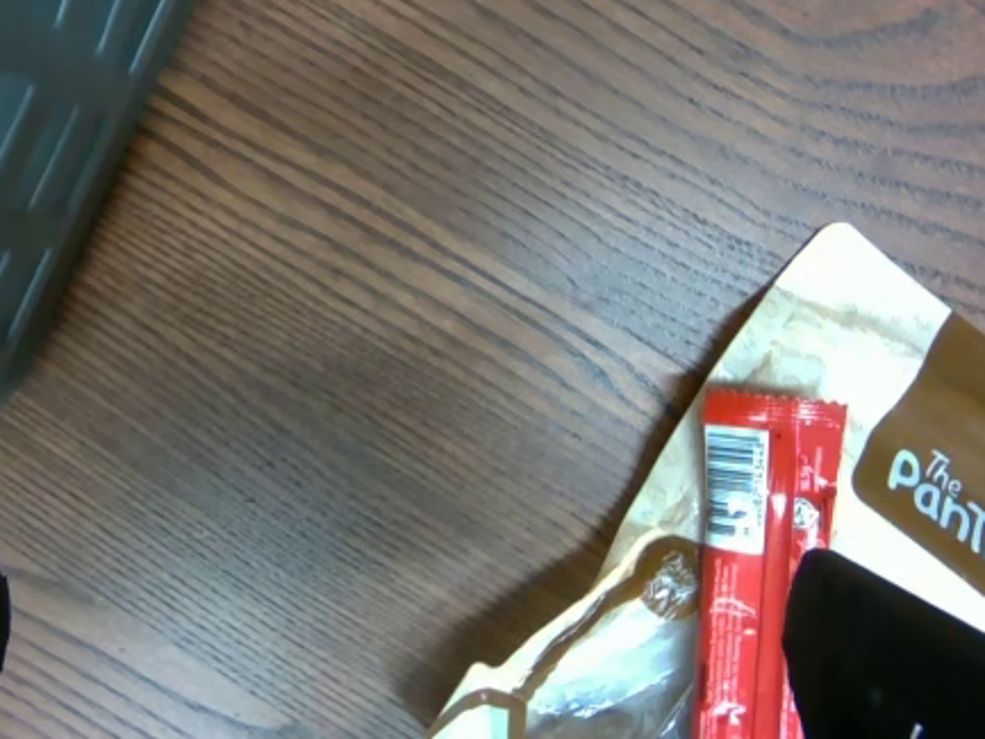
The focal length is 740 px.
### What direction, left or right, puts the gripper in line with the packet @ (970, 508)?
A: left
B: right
B

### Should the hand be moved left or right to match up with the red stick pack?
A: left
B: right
B

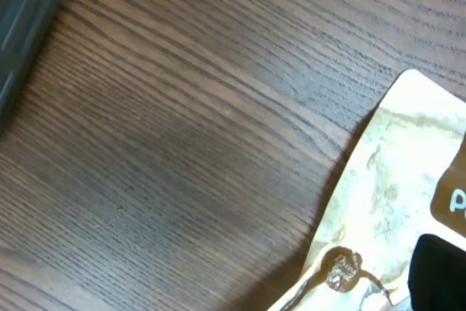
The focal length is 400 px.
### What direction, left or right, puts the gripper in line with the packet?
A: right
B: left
A

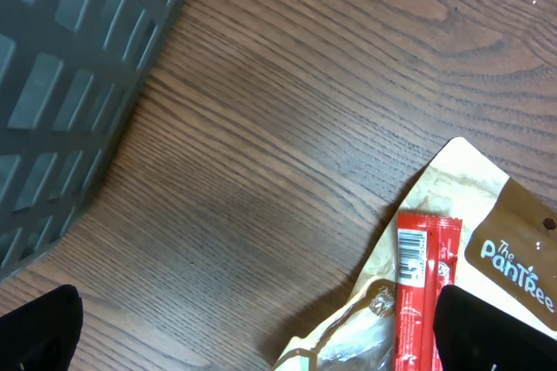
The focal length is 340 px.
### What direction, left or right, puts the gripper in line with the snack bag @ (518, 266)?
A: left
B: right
B

